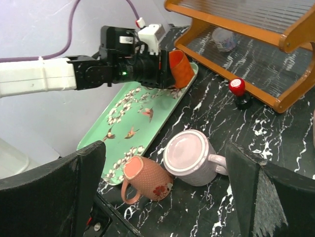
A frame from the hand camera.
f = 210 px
Input: Do you need to move left to be aligned with the lilac mug at 190,156? Yes or no?
Output: No
Input: Before grasping the salmon mug at 149,180, does the gripper need to go left? Yes or no?
Output: Yes
Input: What's the forward offset of the salmon mug at 149,180 from the fingertips along the tool axis? Use cm. Tell me briefly.
Output: 11.0 cm or so.
Input: What's the z-distance of the lilac mug at 190,156 from the camera? Use cm. Tell me briefly.
Output: The lilac mug at 190,156 sits about 41.2 cm away.
